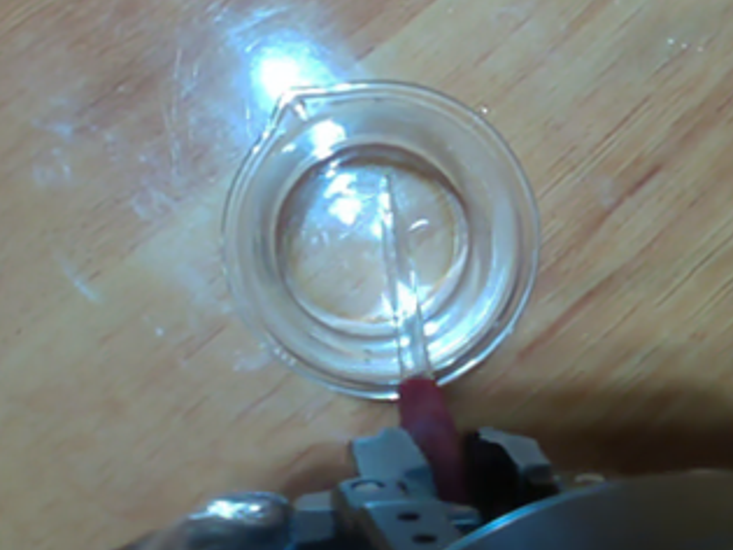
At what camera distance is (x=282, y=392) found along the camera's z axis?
1.079 feet

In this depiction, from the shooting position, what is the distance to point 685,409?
1.086ft

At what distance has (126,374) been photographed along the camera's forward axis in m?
0.328

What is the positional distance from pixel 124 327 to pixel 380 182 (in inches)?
3.64

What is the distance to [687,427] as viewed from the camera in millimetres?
331

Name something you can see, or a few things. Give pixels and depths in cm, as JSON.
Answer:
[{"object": "cup", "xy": [292, 150], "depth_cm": 32.7}, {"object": "dropper", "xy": [396, 280], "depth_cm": 32.9}]

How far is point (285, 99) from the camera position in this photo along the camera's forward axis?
327mm

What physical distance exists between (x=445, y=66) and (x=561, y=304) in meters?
0.081

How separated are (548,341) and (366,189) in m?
0.072

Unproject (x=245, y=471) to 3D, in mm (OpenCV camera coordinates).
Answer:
(-38, 61, 329)

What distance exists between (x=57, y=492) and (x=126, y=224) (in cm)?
8.7

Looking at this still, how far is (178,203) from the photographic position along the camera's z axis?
327mm

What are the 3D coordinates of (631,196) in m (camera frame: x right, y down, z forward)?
(0.080, -0.024, 0.330)

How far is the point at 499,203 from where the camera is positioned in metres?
0.329

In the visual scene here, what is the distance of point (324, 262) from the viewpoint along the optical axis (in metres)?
0.329
